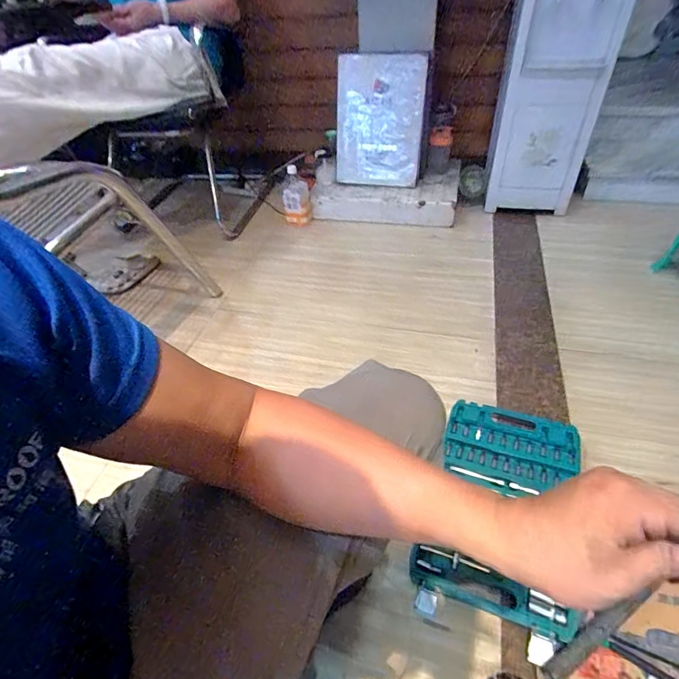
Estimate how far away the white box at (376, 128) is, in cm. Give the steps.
Edge pixels: (382, 53), (382, 186)
Physical size ≈ 46.3 cm
Size in the image = 186 - 53 = 133 px
Focal length ≈ 420 px
Distance from the camera = focal length × physical size / size in the image = 420 × 46.3 / 133 = 146.2 cm
